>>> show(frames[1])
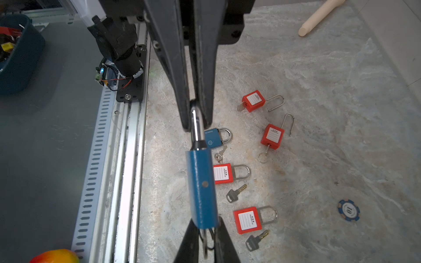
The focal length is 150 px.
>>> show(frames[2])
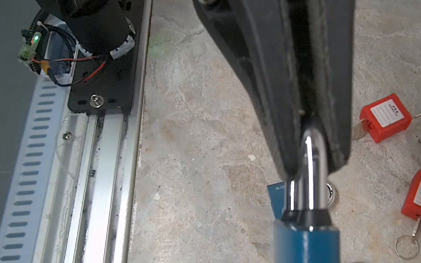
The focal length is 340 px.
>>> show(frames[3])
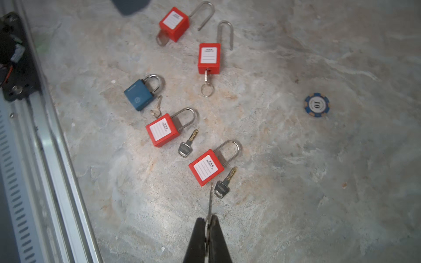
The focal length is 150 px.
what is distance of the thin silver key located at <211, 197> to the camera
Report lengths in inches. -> 9.6
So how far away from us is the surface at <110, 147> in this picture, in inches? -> 10.9
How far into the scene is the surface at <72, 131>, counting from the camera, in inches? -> 11.4
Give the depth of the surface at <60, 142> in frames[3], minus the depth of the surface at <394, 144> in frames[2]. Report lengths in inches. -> -2.7
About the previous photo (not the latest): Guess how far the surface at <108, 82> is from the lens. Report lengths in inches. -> 18.2
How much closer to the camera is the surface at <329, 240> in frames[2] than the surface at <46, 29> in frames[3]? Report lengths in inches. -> 10.6
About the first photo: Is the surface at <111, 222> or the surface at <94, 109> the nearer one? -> surface at <111, 222>
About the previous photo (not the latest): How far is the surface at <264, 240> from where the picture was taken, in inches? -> 13.1
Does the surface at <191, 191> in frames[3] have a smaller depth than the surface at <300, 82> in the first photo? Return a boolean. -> true
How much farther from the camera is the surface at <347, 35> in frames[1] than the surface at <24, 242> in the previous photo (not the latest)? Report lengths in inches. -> 3.7
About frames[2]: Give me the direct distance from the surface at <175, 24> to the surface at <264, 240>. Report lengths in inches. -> 12.3
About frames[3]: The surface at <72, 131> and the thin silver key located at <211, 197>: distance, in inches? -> 11.5
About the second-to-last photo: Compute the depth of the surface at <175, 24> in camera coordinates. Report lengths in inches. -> 20.2
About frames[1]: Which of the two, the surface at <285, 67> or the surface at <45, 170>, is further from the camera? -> surface at <285, 67>
